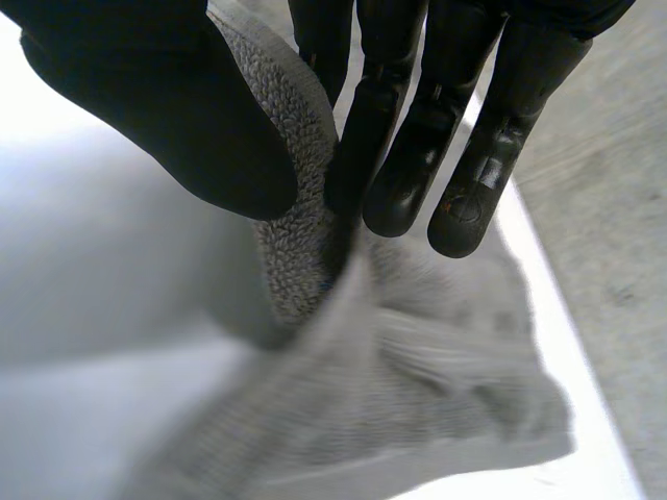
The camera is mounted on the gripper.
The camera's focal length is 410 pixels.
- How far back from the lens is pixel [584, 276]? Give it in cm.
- Depth: 57.9 centimetres.
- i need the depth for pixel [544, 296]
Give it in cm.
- Estimated at 55.1 centimetres.
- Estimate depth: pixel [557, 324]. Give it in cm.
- Maybe 54.5 centimetres.
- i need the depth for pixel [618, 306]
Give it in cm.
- Looks like 54.9 centimetres.
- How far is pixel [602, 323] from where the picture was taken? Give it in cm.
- It's 56.1 centimetres away.
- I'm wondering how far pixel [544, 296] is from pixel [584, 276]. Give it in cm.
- The distance is about 8.0 centimetres.
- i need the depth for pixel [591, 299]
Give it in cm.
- Somewhere near 57.1 centimetres.
